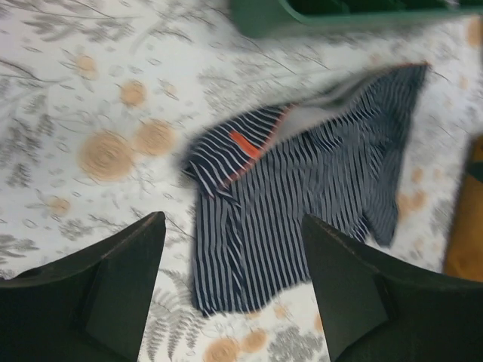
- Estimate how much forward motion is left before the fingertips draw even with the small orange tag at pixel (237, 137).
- 11.7 centimeters
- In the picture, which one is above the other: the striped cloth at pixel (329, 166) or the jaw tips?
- the striped cloth at pixel (329, 166)
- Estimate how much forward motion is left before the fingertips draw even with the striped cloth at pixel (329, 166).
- 14.5 centimeters
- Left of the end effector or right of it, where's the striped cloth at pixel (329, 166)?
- right
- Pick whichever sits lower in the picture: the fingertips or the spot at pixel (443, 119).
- the fingertips
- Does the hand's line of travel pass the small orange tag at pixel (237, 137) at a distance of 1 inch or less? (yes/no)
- no
